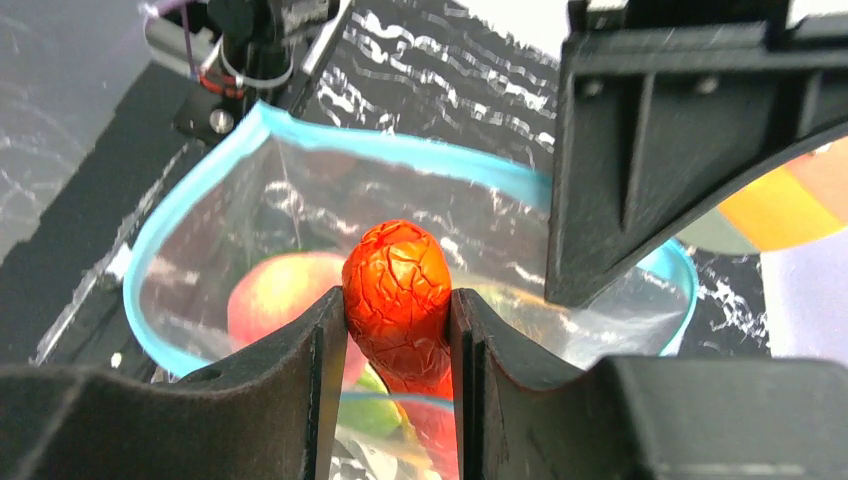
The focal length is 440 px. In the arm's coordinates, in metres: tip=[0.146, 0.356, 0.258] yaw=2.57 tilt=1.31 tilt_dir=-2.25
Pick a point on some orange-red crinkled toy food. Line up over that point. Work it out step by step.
Orange-red crinkled toy food: pixel (397, 284)
Going straight down, the gripper lands at: (400, 294)
Offset right in the image ≈ -0.007 m
Offset up in the image ≈ -0.003 m
Image right, in the arm's axes = (cos(yaw), sin(yaw)) = (cos(2.57), sin(2.57)) = (-0.841, 0.541)
Image up, in the arm's axes = (-sin(yaw), cos(yaw)) = (-0.541, -0.841)
Move = offset right * image right + offset up * image up = -0.007 * (-0.841, 0.541) + (-0.003) * (-0.541, -0.841) = (0.008, -0.001) m
Goal = tip + move = (0.146, 0.356) + (0.008, -0.001) = (0.154, 0.355) m
Distance to move = sqrt(0.008^2 + (-0.001)^2) = 0.008 m
Lined up before the move (within 0.02 m)? 0.008 < 0.02, so yes
